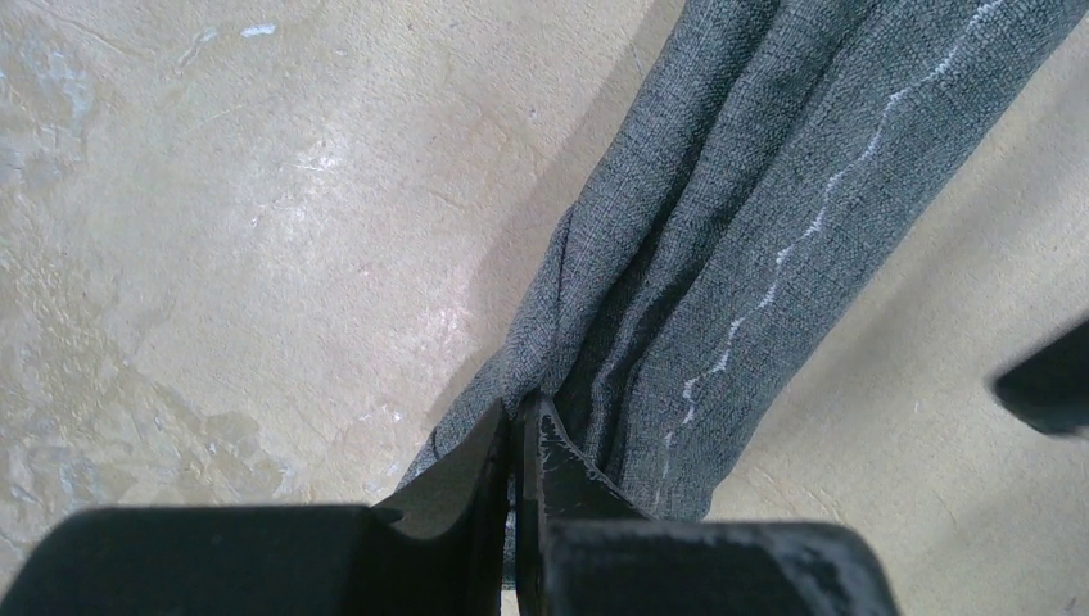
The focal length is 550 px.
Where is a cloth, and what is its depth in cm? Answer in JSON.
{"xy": [818, 105], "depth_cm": 14.0}
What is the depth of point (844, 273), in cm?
15.2
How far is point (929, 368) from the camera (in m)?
0.186
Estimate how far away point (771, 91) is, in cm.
14.0
